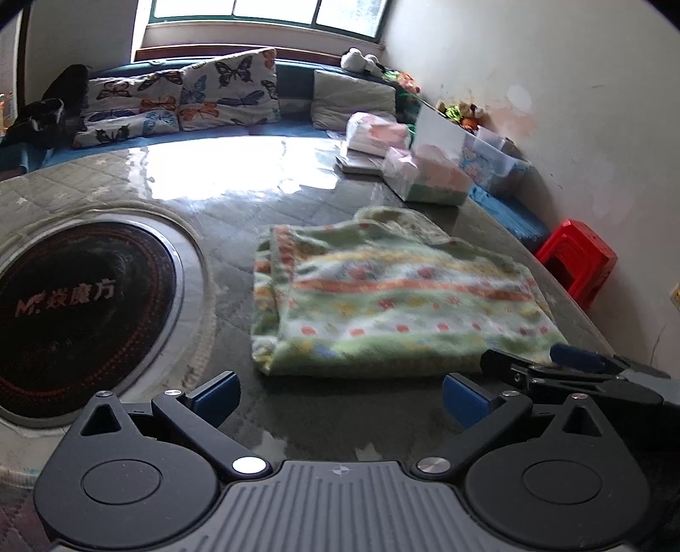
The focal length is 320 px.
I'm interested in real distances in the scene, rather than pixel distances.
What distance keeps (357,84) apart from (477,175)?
3.204 feet

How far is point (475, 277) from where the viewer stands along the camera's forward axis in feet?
1.029

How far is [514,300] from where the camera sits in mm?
310

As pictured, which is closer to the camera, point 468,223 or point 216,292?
point 216,292

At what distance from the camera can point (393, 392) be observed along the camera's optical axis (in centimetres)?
21.8

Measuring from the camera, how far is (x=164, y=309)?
0.737 ft

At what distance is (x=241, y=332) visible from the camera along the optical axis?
225 millimetres

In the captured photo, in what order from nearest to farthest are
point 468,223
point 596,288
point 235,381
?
point 235,381 < point 468,223 < point 596,288

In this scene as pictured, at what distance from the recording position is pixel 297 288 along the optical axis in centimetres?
24.0

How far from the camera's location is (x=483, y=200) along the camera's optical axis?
1401 mm

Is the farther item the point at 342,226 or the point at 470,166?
the point at 470,166

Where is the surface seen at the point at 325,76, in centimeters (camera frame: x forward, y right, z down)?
(164.2, -10.3, -141.8)

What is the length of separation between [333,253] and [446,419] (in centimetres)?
17.2

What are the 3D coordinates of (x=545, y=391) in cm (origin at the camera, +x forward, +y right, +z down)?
(13.8, 10.8, 4.9)

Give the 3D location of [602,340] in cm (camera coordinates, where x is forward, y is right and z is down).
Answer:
(34.2, 37.8, 5.9)

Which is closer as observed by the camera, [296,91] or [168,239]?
[168,239]

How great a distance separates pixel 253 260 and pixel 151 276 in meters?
0.096

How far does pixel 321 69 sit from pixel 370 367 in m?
2.139

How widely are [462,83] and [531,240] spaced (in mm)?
1295

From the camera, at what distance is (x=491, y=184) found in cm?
149.2

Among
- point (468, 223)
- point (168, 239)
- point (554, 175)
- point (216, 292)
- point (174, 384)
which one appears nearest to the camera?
point (174, 384)

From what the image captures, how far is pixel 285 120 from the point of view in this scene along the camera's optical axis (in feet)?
5.552

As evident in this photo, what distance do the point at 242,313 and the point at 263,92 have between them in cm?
179.4
